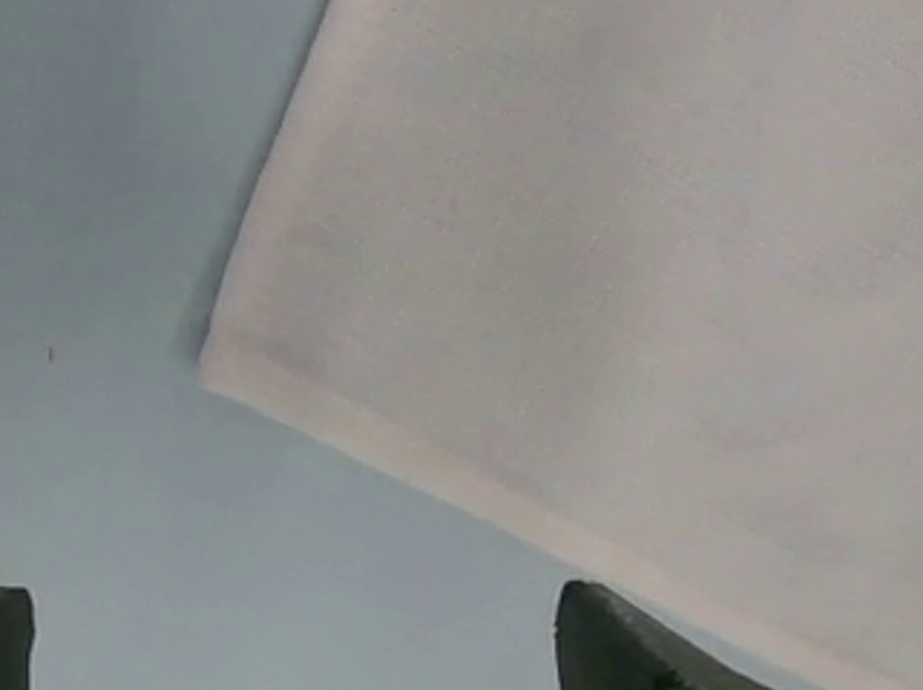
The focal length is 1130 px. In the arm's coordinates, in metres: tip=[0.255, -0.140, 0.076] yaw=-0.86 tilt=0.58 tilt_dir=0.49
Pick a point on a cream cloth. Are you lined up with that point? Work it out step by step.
Cream cloth: pixel (734, 217)
Where the gripper would land: (245, 457)
Error right in the picture ≈ 0.093 m
Error up in the picture ≈ 0.043 m
Picture right, in the arm's axes = (cos(yaw), sin(yaw)) = (cos(-0.86), sin(-0.86)) = (0.652, -0.758)
Picture up, in the arm's axes = (-sin(yaw), cos(yaw)) = (0.758, 0.652)
Move = error right × picture right + error up × picture up = 0.093 × (0.652, -0.758) + 0.043 × (0.758, 0.652) = (0.093, -0.042) m
Target = tip + move = (0.255, -0.140) + (0.093, -0.042) = (0.348, -0.182) m
Length of the move = √(0.093² + (-0.042)²) = 0.102 m
Lined up (within 0.02 m)? 0.102 ≥ 0.02, so no
